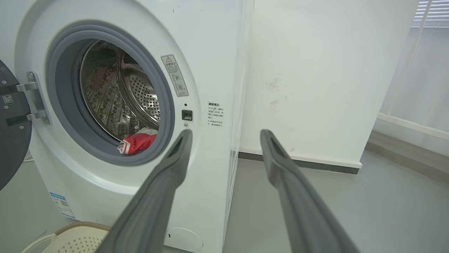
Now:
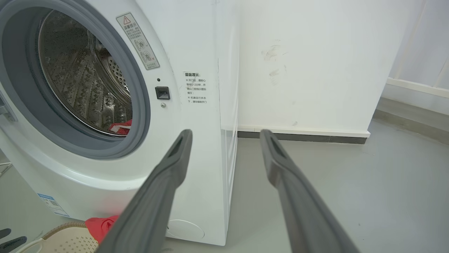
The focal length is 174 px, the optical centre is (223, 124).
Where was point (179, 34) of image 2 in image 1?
[209, 75]
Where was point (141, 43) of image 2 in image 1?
[177, 77]
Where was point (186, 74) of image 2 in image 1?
[209, 103]
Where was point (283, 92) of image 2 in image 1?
[283, 119]
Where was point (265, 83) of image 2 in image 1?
[267, 109]
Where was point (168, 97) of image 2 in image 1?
[191, 119]
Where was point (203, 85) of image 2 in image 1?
[221, 113]
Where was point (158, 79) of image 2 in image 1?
[185, 104]
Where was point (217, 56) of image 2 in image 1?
[235, 93]
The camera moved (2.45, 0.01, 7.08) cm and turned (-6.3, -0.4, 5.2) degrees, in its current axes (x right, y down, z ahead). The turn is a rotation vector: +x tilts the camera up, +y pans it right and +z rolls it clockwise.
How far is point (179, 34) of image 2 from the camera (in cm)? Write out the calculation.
Match in image 1: (209, 75)
Lens distortion: small
Without the rotation = (209, 75) rotated by (6.3, 0.4, -5.2) degrees = (204, 55)
Shift in x = 204 - 179 = 25 px
Pixels from centre = 204 - 223 = -19 px
Depth = (focal length * move right - pixels from centre * move ahead) / shift = (174 * 2.45 - (-19) * 7.08) / 25 = (426.3 - (-134.52)) / 25 = 560.82 / 25 = 22.4 cm
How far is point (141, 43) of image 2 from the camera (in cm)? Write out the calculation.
Match in image 1: (177, 77)
Lens distortion: small
Without the rotation = (177, 77) rotated by (6.3, 0.4, -5.2) degrees = (172, 60)
Shift in x = 172 - 141 = 31 px
Pixels from centre = 172 - 223 = -51 px
Depth = (focal length * move right - pixels from centre * move ahead) / shift = (174 * 2.45 - (-51) * 7.08) / 31 = (426.3 - (-361.08)) / 31 = 787.38 / 31 = 25.4 cm
